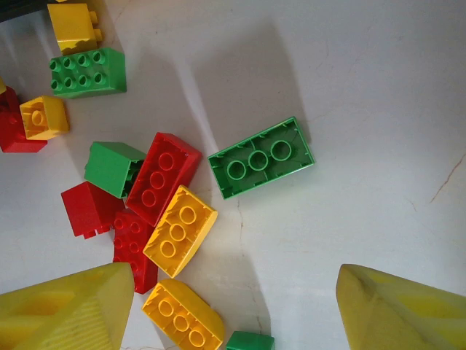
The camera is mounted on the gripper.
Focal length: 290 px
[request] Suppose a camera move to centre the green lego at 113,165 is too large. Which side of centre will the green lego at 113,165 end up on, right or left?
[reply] right
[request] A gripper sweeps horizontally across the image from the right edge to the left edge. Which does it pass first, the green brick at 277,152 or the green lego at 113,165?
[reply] the green brick
